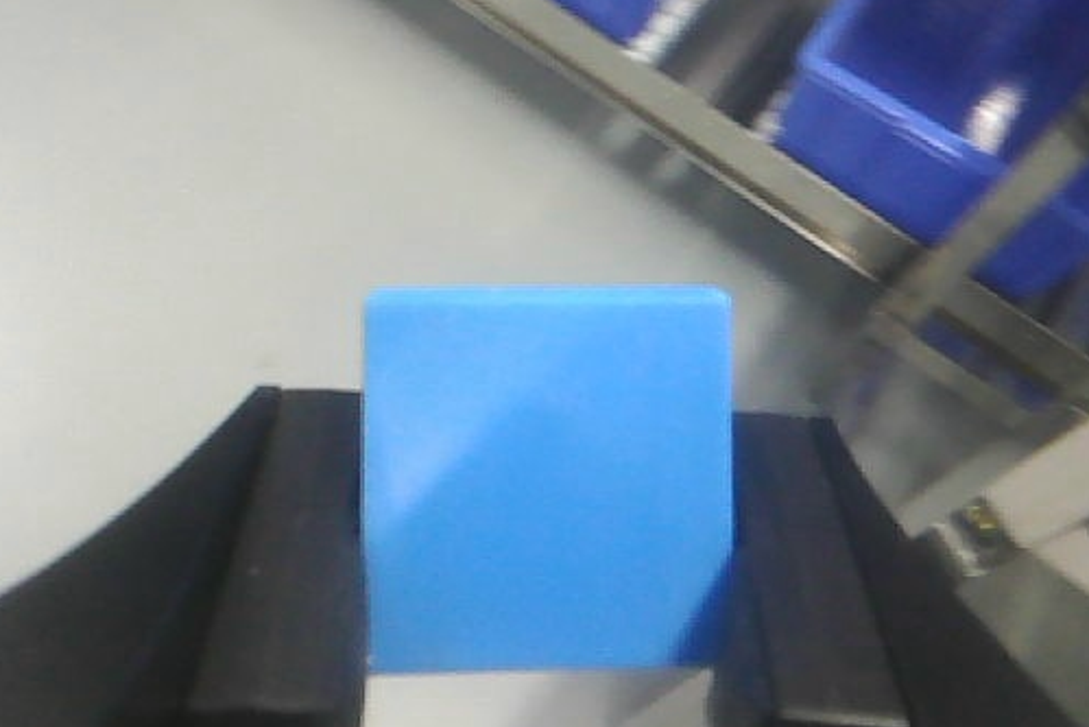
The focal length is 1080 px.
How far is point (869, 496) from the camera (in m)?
0.110
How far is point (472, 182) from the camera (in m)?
1.315
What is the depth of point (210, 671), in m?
0.083
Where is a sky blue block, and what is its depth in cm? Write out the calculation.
Pixel: (551, 426)
Opposite edges: (545, 290), (549, 667)
Span in the image = sqrt((549 - 545)^2 + (667 - 290)^2) = 377 px
True span: about 4.1 cm
Depth = focal length * true span / span in the image = 1080 * 4.1 / 377 = 11.7 cm
